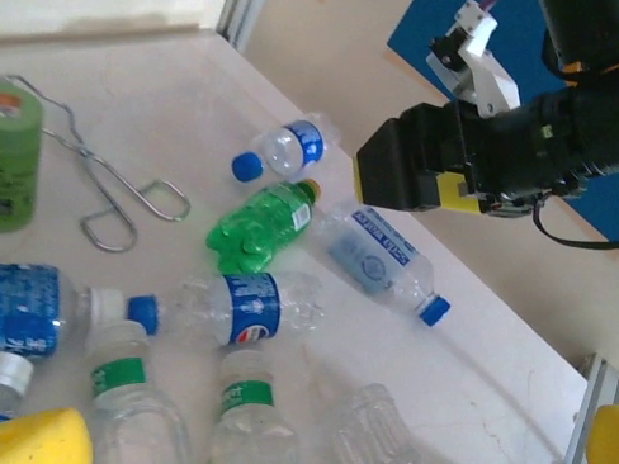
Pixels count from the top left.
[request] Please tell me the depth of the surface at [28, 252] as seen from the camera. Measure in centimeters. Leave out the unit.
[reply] 40.0
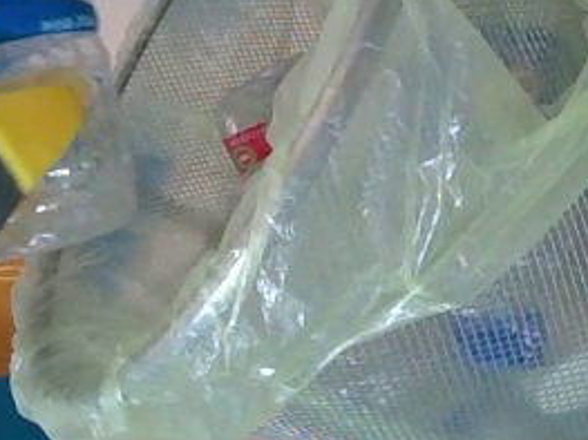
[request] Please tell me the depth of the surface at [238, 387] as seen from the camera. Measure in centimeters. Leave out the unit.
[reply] 23.6
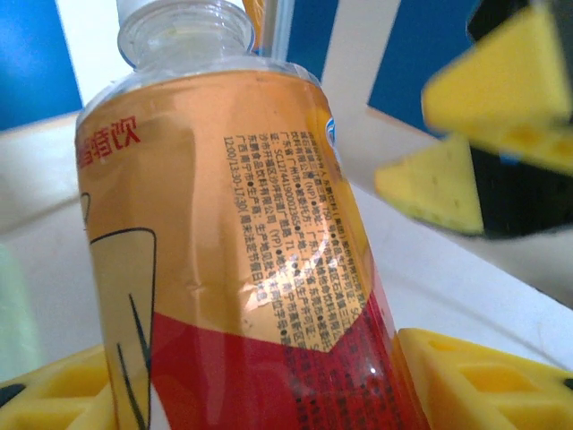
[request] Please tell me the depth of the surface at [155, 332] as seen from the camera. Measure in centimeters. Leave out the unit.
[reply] 5.4
